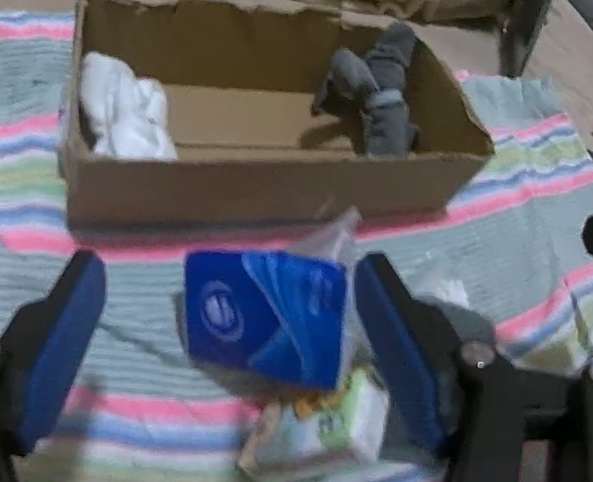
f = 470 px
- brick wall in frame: No.
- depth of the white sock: 9.0 inches.
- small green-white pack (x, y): (317, 432)
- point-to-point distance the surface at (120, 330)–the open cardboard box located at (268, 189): 4.0 inches.
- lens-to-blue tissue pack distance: 7.6 inches.
